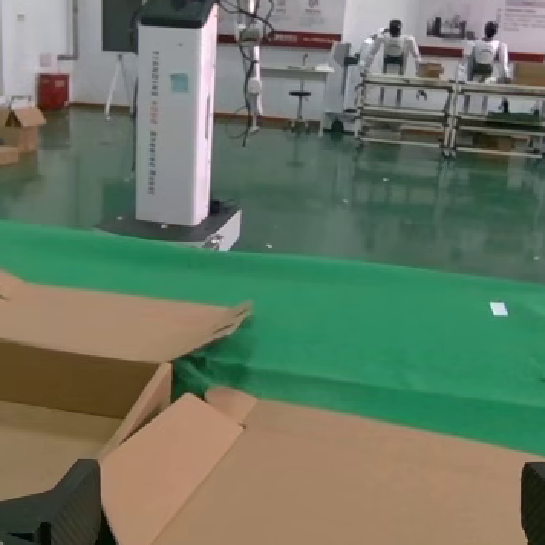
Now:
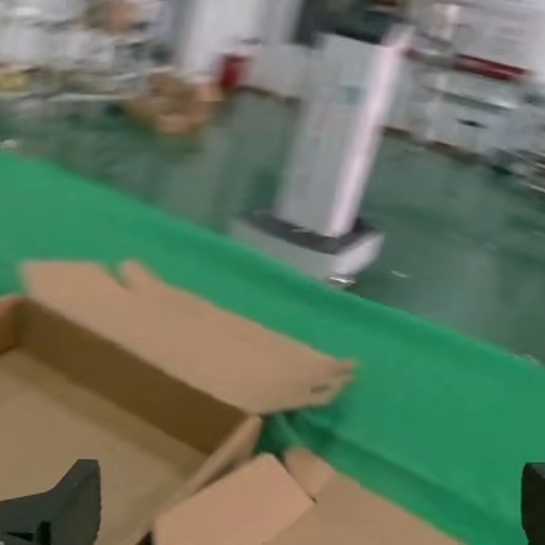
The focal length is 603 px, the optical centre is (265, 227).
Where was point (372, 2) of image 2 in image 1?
out of view
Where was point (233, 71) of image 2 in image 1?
[51, 91]
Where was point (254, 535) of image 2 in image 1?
[197, 468]
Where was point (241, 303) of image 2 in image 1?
[122, 284]
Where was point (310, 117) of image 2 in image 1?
[143, 113]
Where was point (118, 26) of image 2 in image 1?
out of view
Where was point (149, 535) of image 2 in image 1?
hidden
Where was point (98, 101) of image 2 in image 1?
out of view
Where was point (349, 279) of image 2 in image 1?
hidden
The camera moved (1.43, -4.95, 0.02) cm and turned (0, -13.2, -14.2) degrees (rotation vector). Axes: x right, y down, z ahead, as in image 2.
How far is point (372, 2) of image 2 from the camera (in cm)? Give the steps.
In image 1: out of view, so can't triangulate
Depth ≈ 256.1 cm
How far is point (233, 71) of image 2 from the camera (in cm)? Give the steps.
In image 1: (51, 91)
Lens distortion: small
Without the rotation = (51, 91) rotated by (0, 13.2, 14.2) degrees = (234, 68)
Shift in y = 68 − 71 = -3 px, too small to triangulate
Depth ≈ 610.4 cm
